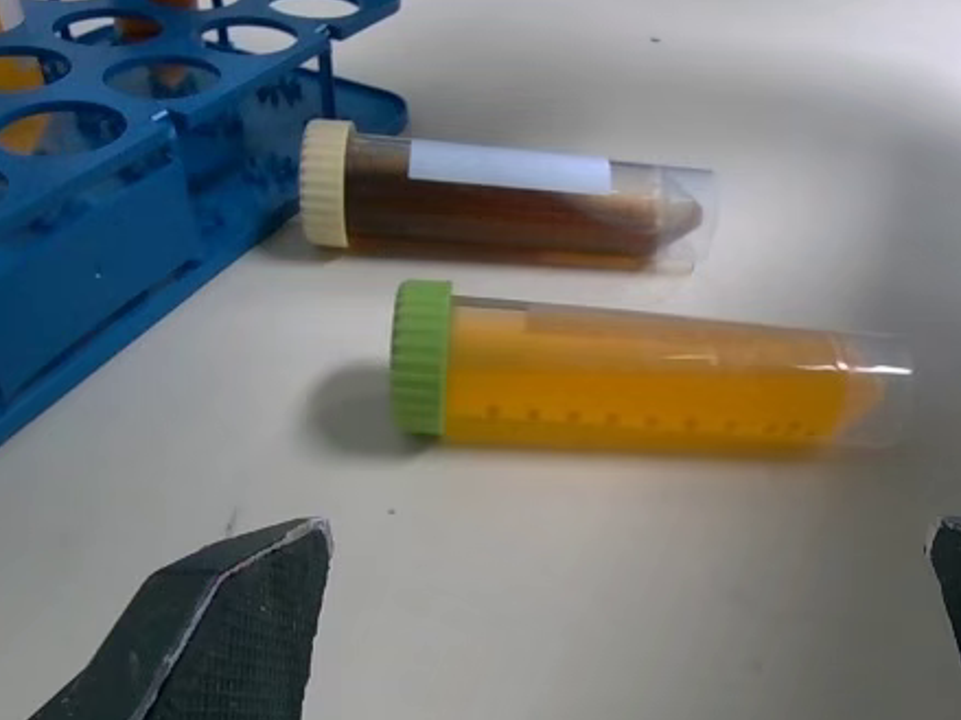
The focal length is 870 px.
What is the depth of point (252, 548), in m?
0.08
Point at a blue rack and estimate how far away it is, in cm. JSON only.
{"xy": [38, 219], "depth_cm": 18.6}
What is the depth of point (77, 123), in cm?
21.0
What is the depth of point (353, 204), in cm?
23.8
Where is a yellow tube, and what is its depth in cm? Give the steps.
Location: (487, 370)
Opposite edges: (392, 355), (902, 419)
Span in pixels = sqrt((902 - 392)^2 + (419 - 355)^2) = 514 px
Physical span ≈ 12.1 cm
Depth = focal length * physical span / span in pixels = 870 * 12.1 / 514 = 20.5 cm
